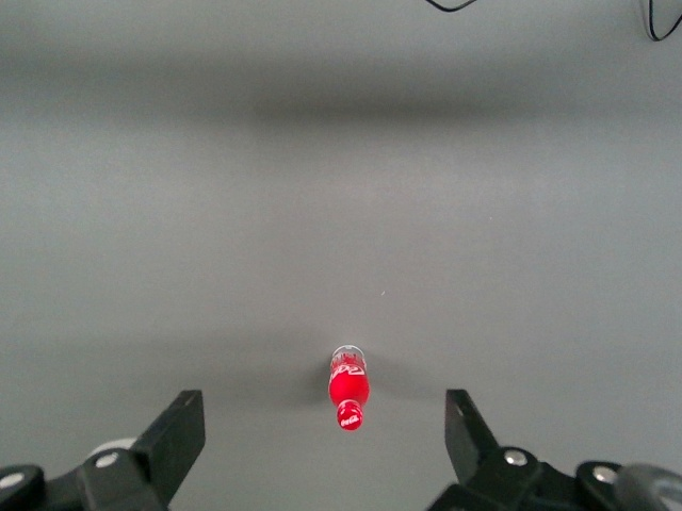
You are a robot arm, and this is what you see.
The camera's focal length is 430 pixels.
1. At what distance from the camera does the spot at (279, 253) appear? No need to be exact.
Roughly 62 cm from the viewpoint.
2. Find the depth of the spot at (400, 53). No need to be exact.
Roughly 60 cm from the viewpoint.
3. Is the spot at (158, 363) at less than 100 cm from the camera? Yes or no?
yes
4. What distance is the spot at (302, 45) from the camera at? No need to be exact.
The camera is 59 cm from the spot at (302, 45).
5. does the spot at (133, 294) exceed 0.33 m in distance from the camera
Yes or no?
yes
